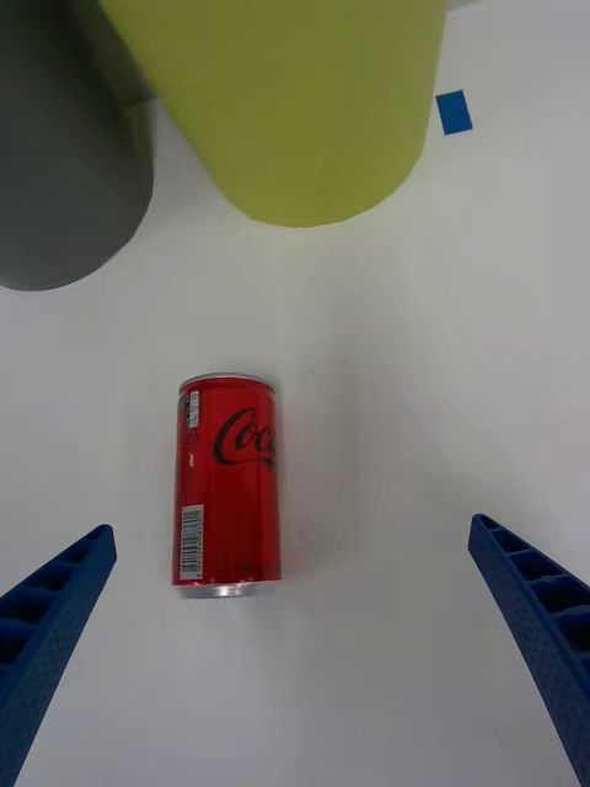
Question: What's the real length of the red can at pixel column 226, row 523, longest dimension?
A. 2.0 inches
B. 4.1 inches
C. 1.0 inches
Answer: B.

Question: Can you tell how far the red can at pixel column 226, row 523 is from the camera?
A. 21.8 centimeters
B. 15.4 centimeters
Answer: A.

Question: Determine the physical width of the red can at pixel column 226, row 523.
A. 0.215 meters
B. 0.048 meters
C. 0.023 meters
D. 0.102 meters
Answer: B.

